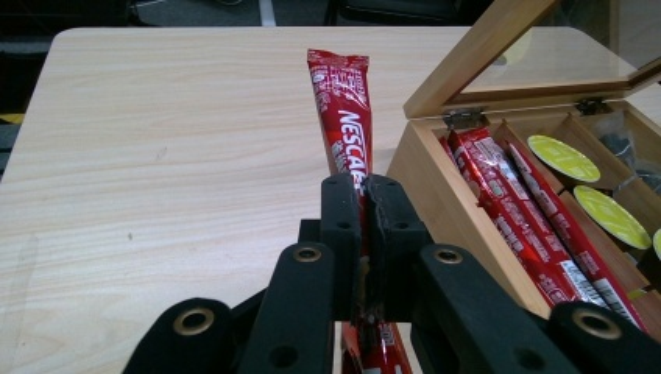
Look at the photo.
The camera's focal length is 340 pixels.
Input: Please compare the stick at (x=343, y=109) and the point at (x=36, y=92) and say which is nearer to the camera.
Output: stick at (x=343, y=109)
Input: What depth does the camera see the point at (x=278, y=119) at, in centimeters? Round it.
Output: 34
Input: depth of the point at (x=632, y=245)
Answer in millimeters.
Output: 202
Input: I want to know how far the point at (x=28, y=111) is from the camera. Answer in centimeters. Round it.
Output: 30
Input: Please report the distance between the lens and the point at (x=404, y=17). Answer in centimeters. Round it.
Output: 108
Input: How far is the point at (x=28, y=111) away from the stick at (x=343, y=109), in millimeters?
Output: 334
